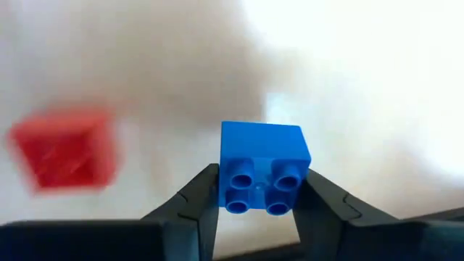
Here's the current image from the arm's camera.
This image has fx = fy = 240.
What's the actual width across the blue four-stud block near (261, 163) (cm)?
3.1 centimetres

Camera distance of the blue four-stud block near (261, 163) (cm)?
8.2 centimetres

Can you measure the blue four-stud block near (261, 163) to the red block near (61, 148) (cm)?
7.9 centimetres

